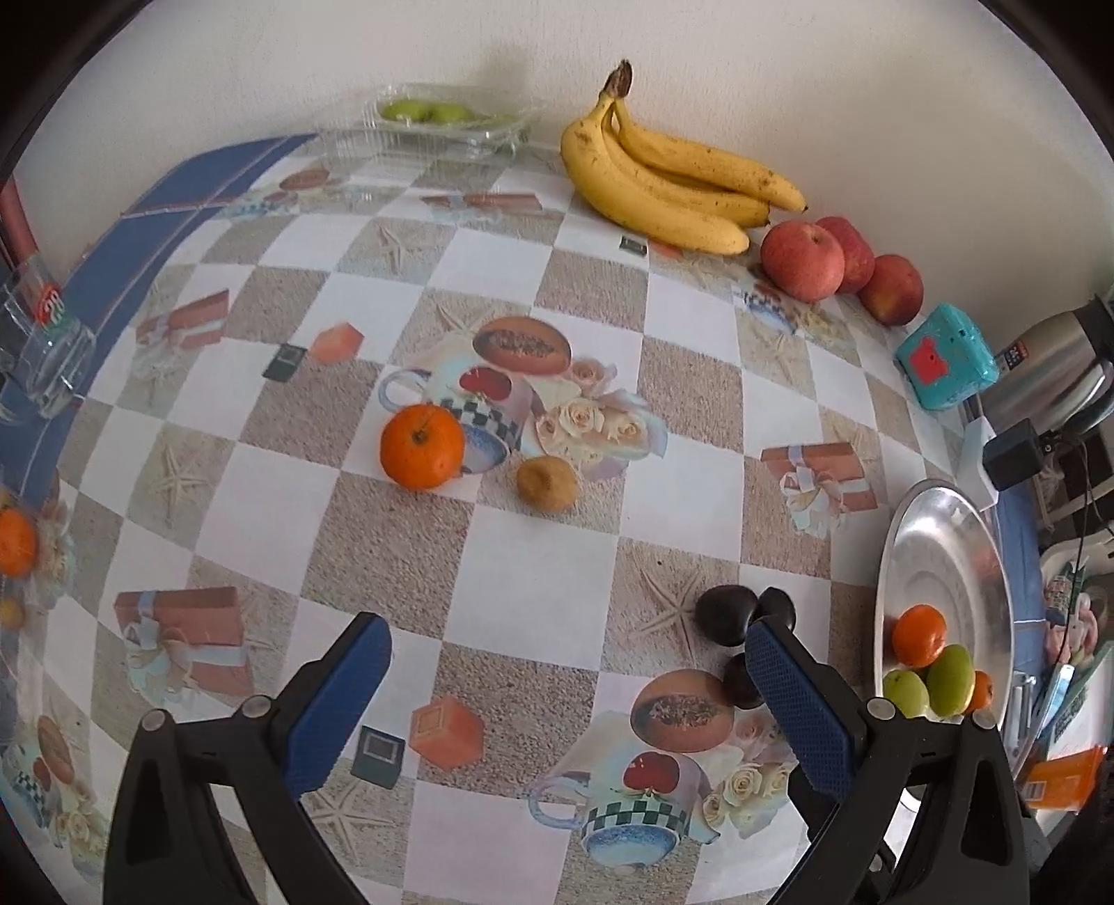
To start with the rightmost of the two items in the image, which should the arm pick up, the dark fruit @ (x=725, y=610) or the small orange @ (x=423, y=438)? the dark fruit
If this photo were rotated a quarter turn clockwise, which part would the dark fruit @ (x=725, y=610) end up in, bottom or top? bottom
